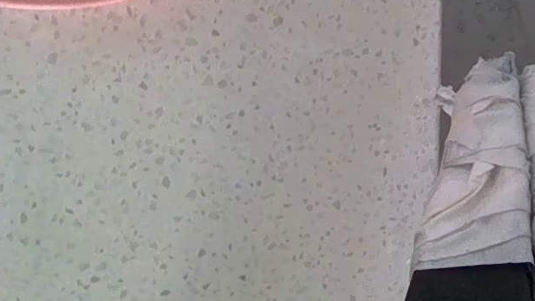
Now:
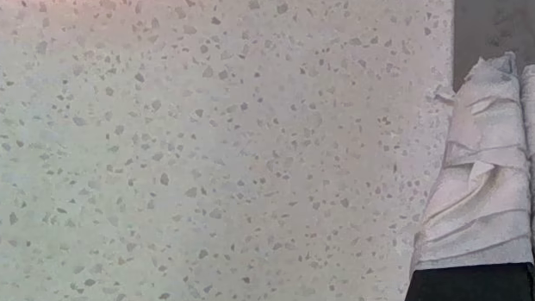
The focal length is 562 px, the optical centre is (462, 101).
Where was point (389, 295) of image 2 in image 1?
[379, 293]
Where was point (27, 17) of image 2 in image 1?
[40, 30]
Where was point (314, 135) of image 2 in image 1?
[308, 141]
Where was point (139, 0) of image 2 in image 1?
[144, 14]
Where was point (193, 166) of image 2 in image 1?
[193, 170]
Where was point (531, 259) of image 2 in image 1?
on the gripper
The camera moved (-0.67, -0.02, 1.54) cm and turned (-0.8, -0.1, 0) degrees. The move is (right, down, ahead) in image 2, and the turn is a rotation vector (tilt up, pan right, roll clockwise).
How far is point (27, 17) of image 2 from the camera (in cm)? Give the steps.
Same point in image 1: (40, 30)
Lens distortion: too large to triangulate
Depth by eye ≈ 21.7 cm
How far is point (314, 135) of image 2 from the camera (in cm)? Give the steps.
Same point in image 1: (308, 141)
Lens distortion: small
Corrected for the turn = (308, 141) rotated by (0.8, 0.1, 0) degrees = (309, 133)
Disparity in x = 309 − 314 = -5 px, too small to triangulate
Depth by eye ≈ 26.5 cm
